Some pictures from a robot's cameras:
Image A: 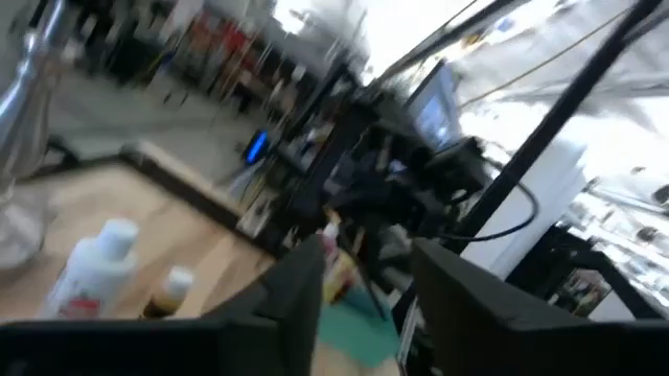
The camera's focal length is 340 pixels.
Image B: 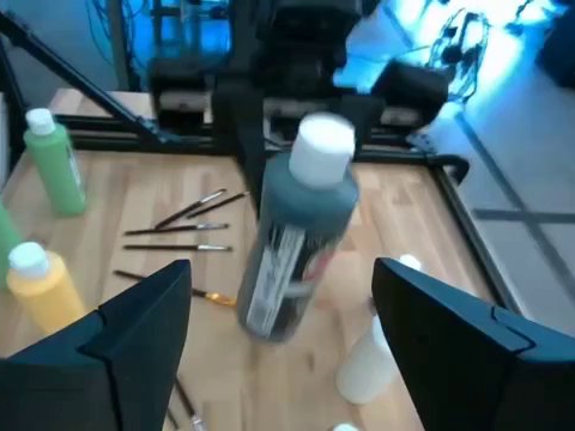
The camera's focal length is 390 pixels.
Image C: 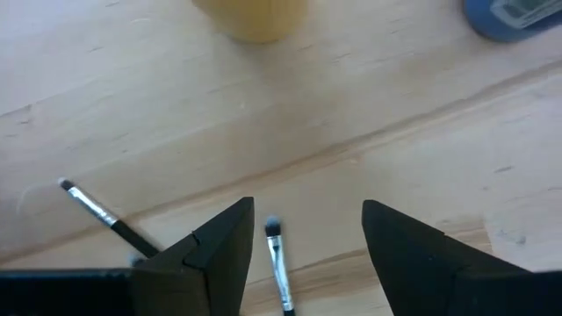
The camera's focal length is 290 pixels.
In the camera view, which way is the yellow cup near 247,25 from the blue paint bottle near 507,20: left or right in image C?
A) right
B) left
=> B)
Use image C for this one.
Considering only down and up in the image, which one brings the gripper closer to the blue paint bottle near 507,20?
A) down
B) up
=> B)
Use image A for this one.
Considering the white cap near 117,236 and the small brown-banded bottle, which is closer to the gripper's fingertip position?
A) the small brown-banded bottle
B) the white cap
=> B)
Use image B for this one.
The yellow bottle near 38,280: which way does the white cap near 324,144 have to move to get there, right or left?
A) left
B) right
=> A)
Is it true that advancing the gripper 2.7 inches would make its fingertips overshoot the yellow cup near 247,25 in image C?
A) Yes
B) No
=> A)
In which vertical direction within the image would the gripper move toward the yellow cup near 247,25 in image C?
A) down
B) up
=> B)
